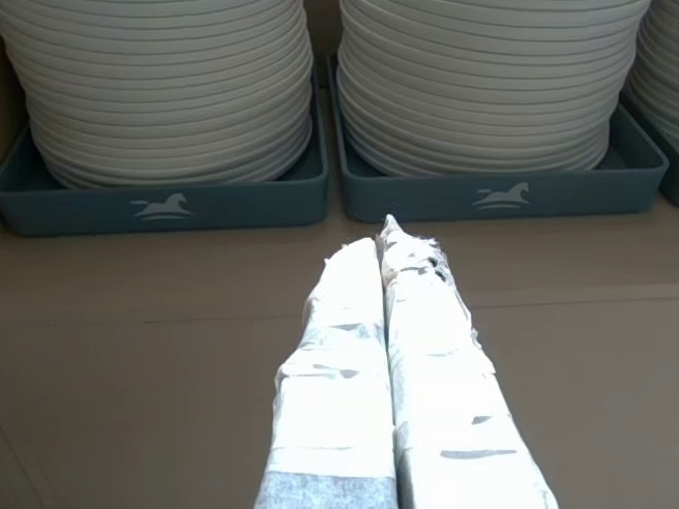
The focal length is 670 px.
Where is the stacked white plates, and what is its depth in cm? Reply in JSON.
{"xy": [167, 50], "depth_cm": 44.1}
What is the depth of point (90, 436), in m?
0.540
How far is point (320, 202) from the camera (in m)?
0.511
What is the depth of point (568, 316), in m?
0.482
